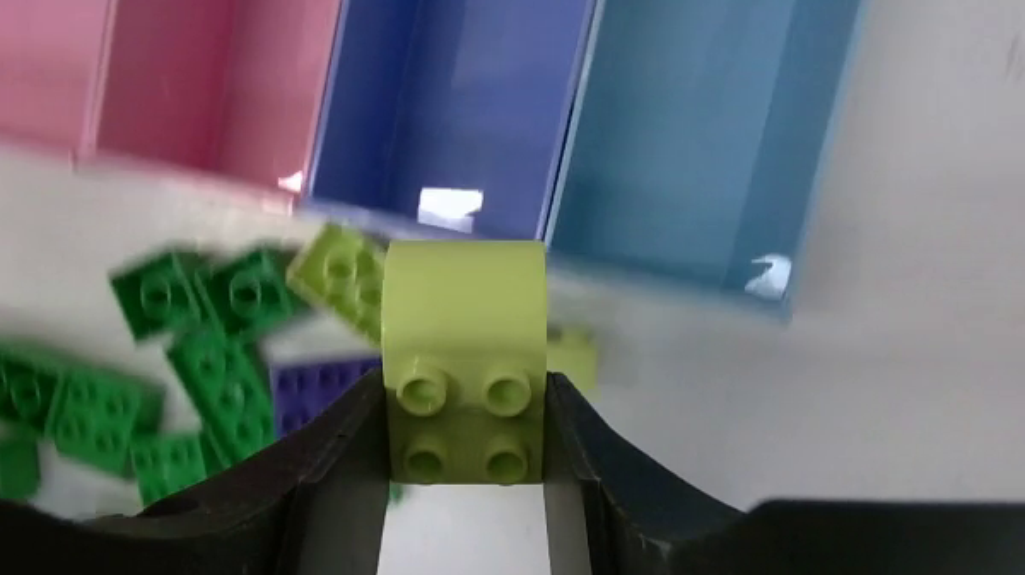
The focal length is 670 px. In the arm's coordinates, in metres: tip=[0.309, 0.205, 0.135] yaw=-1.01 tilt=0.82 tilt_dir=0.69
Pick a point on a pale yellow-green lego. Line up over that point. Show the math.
Pale yellow-green lego: at (463, 325)
Where the gripper would land: (467, 388)
Gap right in the picture ≈ 0.003 m
Gap up in the picture ≈ 0.016 m
Picture right, in the arm's axes = (cos(yaw), sin(yaw)) = (cos(-1.01), sin(-1.01)) = (0.532, -0.847)
Picture up, in the arm's axes = (-sin(yaw), cos(yaw)) = (0.847, 0.532)
Move = gap right × picture right + gap up × picture up = 0.003 × (0.532, -0.847) + 0.016 × (0.847, 0.532) = (0.015, 0.006) m
Target = tip + move = (0.309, 0.205) + (0.015, 0.006) = (0.324, 0.211) m
Length of the move = √(0.015² + 0.006²) = 0.016 m
Lined up before moving (within 0.02 m)? 0.016 < 0.02, so yes
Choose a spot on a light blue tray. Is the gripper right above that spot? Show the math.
Light blue tray: at (735, 69)
Where the gripper would land: (467, 388)
Gap right in the picture ≈ 0.081 m
Gap up in the picture ≈ 0.101 m
Picture right, in the arm's axes = (cos(yaw), sin(yaw)) = (cos(-1.01), sin(-1.01)) = (0.532, -0.847)
Picture up, in the arm's axes = (-sin(yaw), cos(yaw)) = (0.847, 0.532)
Move = gap right × picture right + gap up × picture up = 0.081 × (0.532, -0.847) + 0.101 × (0.847, 0.532) = (0.129, -0.015) m
Target = tip + move = (0.309, 0.205) + (0.129, -0.015) = (0.438, 0.190) m
Length of the move = √(0.129² + (-0.015)²) = 0.130 m
Lined up (within 0.02 m)? 0.130 ≥ 0.02, so no
